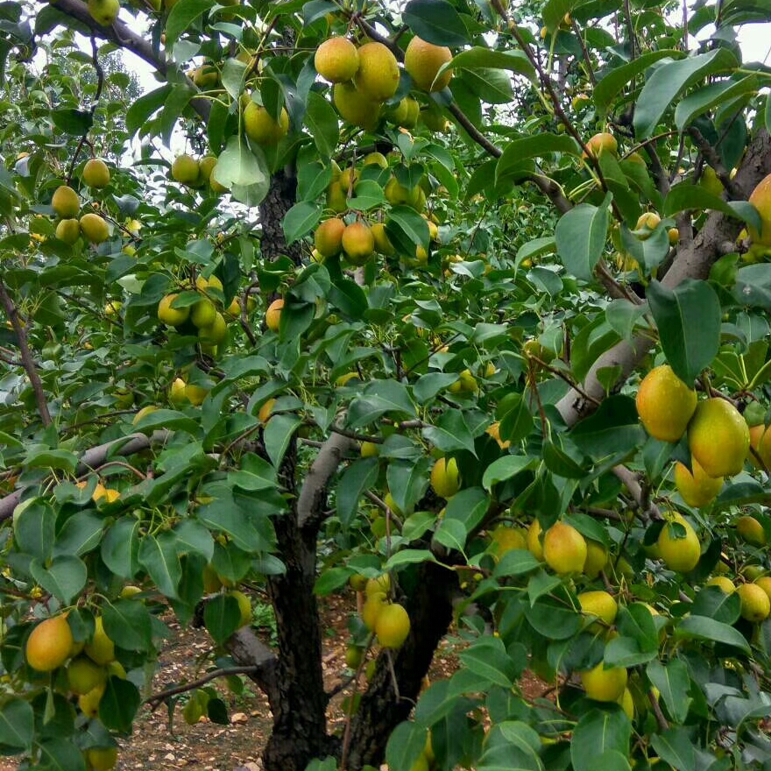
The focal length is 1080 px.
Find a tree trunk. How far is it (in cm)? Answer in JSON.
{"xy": [404, 667], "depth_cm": 173.5}
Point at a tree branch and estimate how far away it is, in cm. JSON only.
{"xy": [674, 277], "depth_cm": 110.5}
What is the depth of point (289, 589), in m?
1.869
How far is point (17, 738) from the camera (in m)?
1.222
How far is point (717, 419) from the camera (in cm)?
101.4
